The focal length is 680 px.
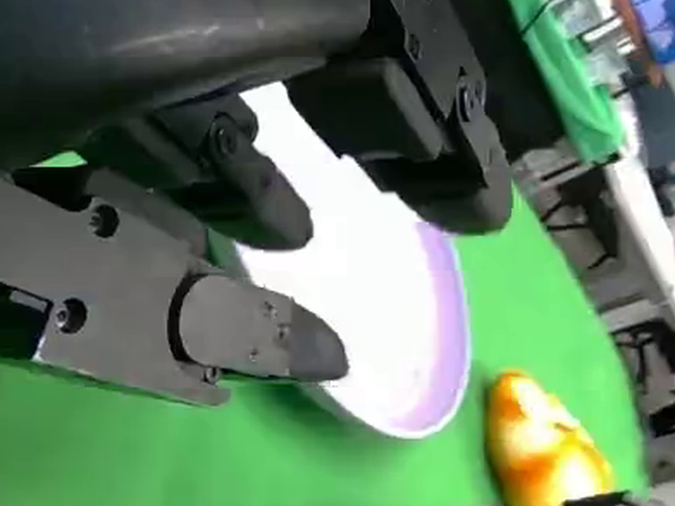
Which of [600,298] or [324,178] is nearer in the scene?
[324,178]

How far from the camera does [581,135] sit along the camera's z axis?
1.021m

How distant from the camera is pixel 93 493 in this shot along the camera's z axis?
0.183 meters

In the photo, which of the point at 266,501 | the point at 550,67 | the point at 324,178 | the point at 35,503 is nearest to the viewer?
the point at 35,503

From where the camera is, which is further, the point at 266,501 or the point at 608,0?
the point at 608,0

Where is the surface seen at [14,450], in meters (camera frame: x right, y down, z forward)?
(-0.078, 0.048, 0.170)

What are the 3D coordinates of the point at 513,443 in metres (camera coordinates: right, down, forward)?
(0.100, 0.108, 0.383)

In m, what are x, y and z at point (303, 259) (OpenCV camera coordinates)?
(-0.014, 0.003, 0.304)

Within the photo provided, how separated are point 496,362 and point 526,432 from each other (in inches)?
3.20

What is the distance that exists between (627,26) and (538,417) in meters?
0.861

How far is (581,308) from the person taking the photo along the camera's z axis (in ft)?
2.418

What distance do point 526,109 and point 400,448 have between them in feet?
2.648

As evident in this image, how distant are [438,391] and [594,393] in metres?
0.373

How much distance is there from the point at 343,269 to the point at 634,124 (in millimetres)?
1449

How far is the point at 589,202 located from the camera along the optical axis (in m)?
3.259

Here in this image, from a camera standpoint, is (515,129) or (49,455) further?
(515,129)

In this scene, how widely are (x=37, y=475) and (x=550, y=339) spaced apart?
1.607 feet

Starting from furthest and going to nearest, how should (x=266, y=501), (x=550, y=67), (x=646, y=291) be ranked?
1. (x=646, y=291)
2. (x=550, y=67)
3. (x=266, y=501)

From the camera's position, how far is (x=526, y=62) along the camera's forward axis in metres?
0.963

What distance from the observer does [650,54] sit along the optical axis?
1047 mm

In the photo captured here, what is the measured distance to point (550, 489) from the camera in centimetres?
37.1

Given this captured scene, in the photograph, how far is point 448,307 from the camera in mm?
377

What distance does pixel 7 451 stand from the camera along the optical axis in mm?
169
